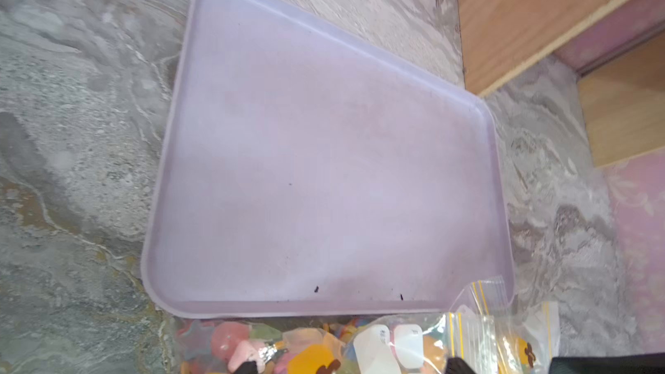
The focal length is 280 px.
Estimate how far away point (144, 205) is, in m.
0.19
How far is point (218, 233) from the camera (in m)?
0.20
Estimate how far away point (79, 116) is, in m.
0.18
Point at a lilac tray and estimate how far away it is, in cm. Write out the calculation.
Position in the image: (330, 203)
Endpoints: (321, 20), (328, 314)
Span in the image = √((328 − 321)² + (314 − 20)²) = 294 px
Physical span ≈ 27.1 cm
Depth = focal length × physical span ÷ span in the image = 280 × 27.1 ÷ 294 = 25.8 cm
